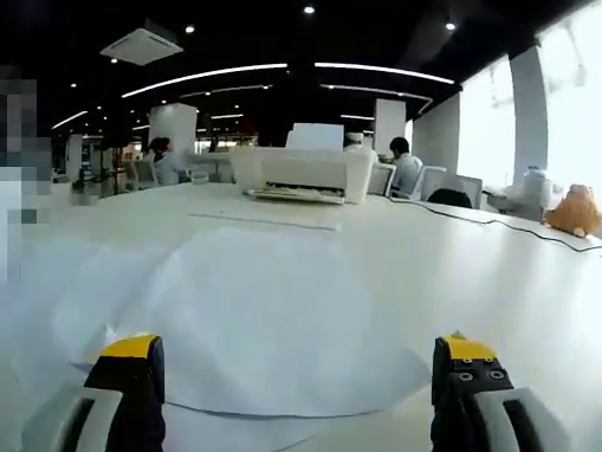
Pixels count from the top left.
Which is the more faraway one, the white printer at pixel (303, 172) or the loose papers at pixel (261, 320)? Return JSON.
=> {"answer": "white printer"}
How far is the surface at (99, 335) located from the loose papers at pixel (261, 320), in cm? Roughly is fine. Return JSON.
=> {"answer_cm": 12}
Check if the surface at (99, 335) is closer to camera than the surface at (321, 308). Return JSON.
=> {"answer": true}
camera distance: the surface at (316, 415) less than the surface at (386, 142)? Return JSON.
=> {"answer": true}
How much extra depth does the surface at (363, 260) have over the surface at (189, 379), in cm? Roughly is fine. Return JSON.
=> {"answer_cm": 19}
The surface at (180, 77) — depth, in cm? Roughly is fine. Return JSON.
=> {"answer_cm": 386}
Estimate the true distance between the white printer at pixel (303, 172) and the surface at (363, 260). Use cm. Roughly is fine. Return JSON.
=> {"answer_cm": 49}
